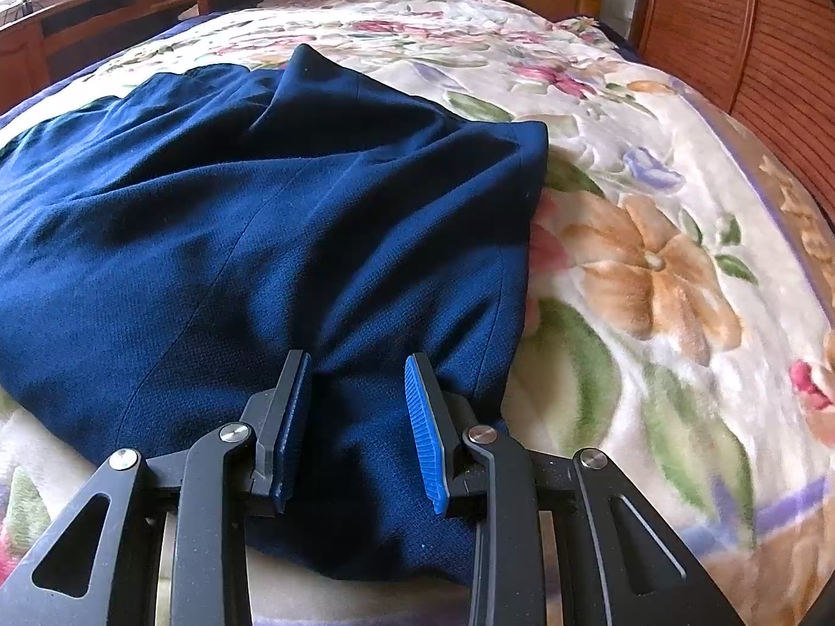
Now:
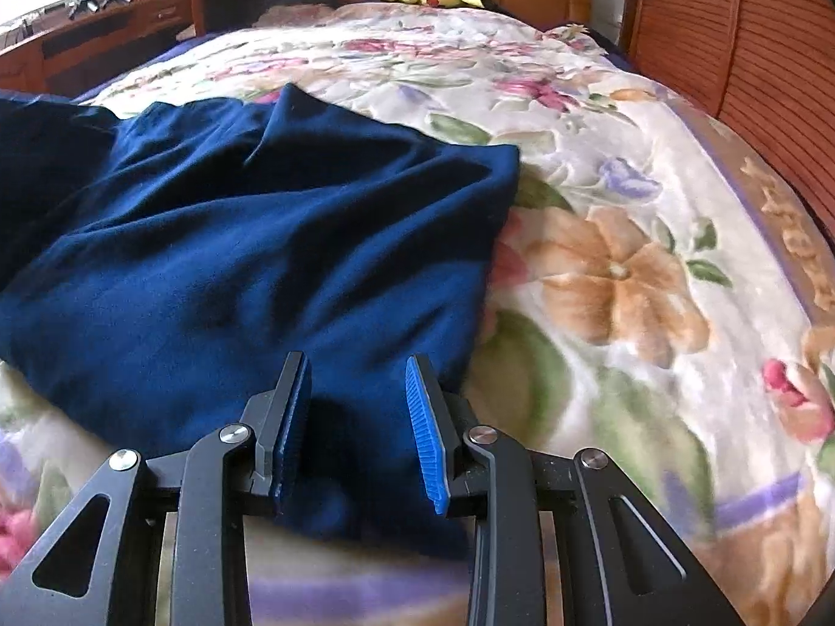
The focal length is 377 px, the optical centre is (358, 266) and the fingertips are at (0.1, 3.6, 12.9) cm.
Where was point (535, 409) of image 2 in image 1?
[585, 410]
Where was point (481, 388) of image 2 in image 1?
[525, 385]
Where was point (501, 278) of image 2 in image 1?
[541, 263]
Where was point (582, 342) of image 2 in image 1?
[627, 335]
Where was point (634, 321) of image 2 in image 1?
[673, 314]
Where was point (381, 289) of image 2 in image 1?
[409, 274]
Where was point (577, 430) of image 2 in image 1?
[629, 433]
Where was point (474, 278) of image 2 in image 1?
[513, 262]
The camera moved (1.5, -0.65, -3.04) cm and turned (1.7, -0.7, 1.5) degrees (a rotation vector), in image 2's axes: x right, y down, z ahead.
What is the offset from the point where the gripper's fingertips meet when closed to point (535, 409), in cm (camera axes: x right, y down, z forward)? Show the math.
In image 1: (585, 410)
Lens distortion: too large to triangulate
Depth ~ 15.8 cm
Right of the camera ~ 8.5 cm
Down from the camera ~ 6.9 cm
Offset = (right, down, depth) - fingertips = (8.5, 6.9, 15.8) - (0.1, 3.6, 12.9) = (8.4, 3.3, 2.9) cm
Would the fingertips close on that exact spot? no
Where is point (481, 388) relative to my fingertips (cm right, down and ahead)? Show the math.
In image 1: (525, 385)
Lens distortion: too large to triangulate
Depth ~ 16.9 cm
Right of the camera ~ 5.9 cm
Down from the camera ~ 5.9 cm
Offset = (right, down, depth) - fingertips = (5.9, 5.9, 16.9) - (0.1, 3.6, 12.9) = (5.8, 2.3, 4.0) cm
Would the fingertips close on that exact spot? no
